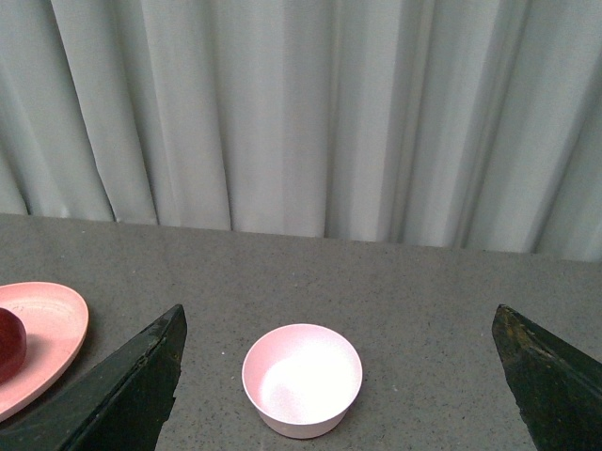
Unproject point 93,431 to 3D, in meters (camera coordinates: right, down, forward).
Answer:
(-0.035, 0.034, 0.063)

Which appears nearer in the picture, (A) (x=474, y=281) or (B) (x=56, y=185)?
(A) (x=474, y=281)

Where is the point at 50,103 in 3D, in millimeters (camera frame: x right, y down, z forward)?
(-399, -201, 590)

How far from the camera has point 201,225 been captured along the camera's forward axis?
704mm

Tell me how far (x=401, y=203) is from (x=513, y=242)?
0.693 feet

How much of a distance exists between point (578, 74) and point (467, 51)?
152mm

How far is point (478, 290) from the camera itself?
1.831 ft

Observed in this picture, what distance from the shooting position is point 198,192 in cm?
65.7

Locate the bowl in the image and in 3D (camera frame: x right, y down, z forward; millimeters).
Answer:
[301, 379], at (0, 167, 419)

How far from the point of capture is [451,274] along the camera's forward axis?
0.591m

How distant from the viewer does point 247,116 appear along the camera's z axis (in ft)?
1.925

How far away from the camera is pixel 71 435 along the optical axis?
0.059m

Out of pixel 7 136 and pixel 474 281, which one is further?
pixel 7 136

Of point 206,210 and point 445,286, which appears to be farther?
point 206,210

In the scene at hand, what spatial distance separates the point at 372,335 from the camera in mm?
480

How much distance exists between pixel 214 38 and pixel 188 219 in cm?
31.5

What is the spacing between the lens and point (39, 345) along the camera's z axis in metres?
0.453

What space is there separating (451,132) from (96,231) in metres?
0.645
